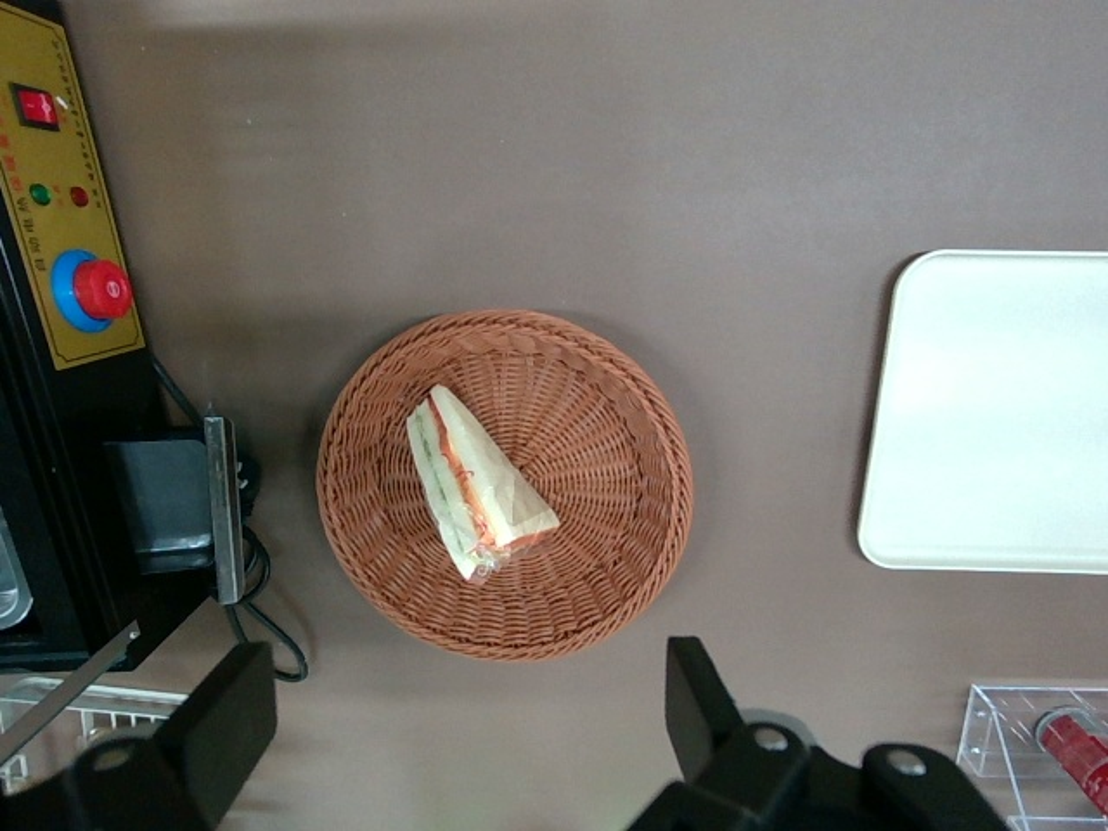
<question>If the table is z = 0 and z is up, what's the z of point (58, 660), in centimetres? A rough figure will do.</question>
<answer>13 cm</answer>
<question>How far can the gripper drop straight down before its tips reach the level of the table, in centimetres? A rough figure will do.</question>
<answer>40 cm</answer>
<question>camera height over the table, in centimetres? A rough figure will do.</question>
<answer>54 cm</answer>
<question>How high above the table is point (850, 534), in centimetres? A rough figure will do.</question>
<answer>0 cm</answer>
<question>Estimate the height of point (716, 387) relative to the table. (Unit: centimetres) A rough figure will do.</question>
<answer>0 cm</answer>
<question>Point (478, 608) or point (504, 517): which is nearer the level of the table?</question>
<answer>point (478, 608)</answer>
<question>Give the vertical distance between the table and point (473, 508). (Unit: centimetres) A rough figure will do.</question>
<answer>11 cm</answer>
